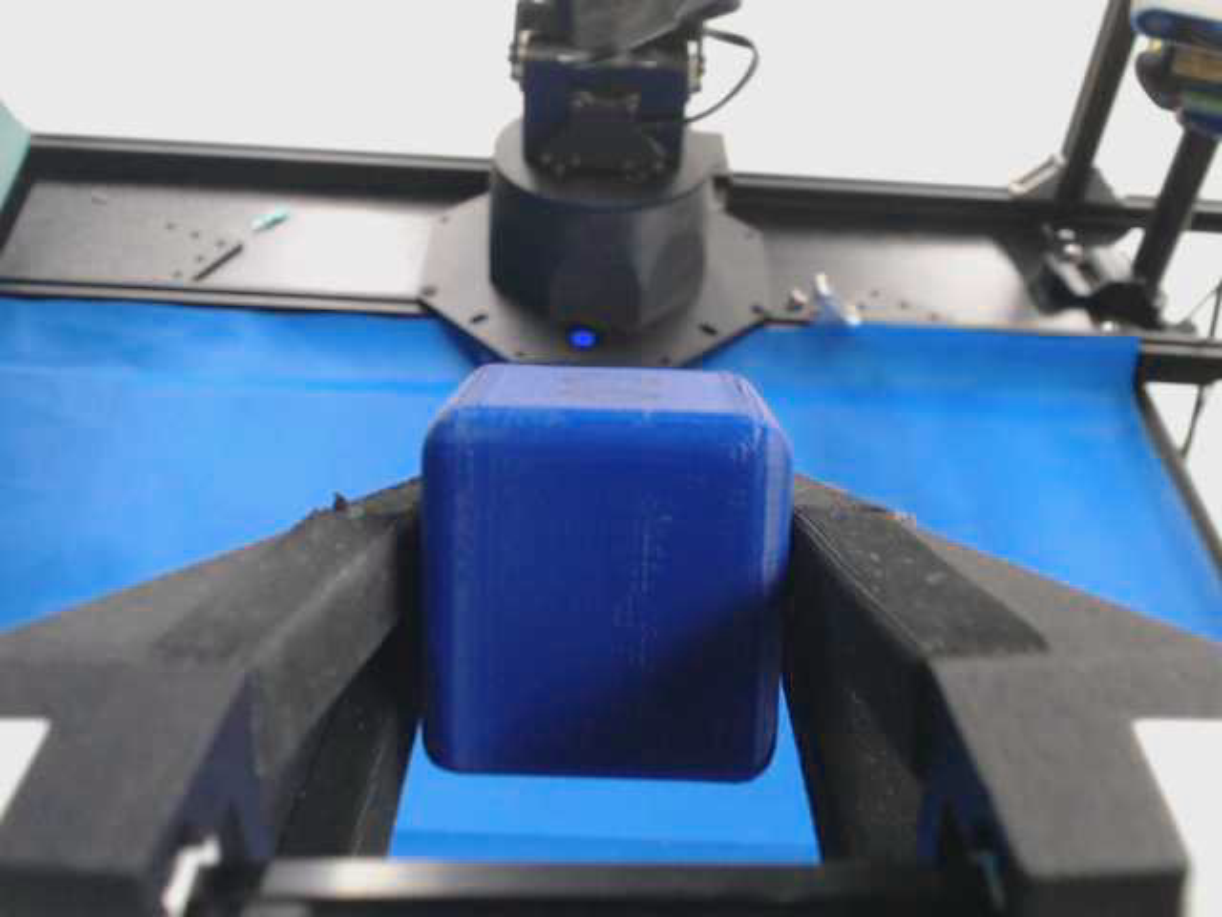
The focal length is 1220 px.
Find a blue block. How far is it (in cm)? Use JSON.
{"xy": [606, 575], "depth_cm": 12.7}
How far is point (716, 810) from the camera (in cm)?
47.1
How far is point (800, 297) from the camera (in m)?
0.713
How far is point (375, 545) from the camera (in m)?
0.125
